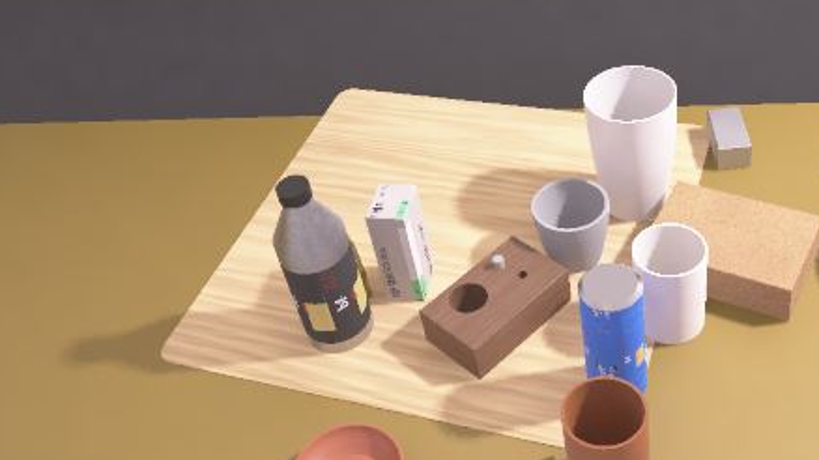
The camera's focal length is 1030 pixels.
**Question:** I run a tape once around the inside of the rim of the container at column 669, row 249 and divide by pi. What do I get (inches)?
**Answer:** 2.4

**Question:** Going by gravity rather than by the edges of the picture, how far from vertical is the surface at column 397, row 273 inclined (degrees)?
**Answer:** 0

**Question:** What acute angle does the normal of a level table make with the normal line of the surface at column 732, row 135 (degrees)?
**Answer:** 0

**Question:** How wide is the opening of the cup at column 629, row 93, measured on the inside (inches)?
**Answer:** 3.4

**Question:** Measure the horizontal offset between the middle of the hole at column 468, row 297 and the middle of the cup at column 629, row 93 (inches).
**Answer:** 9.1

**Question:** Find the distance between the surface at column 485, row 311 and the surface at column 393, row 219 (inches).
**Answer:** 4.7

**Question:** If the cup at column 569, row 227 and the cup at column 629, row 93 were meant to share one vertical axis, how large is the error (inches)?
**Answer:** 3.8

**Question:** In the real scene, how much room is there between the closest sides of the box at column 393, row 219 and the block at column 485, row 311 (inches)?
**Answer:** 1.5

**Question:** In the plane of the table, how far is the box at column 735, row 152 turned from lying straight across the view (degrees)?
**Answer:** 88

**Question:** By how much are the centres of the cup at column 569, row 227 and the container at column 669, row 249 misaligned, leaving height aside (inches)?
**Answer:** 5.0

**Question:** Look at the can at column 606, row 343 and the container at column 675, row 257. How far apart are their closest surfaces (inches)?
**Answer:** 1.2

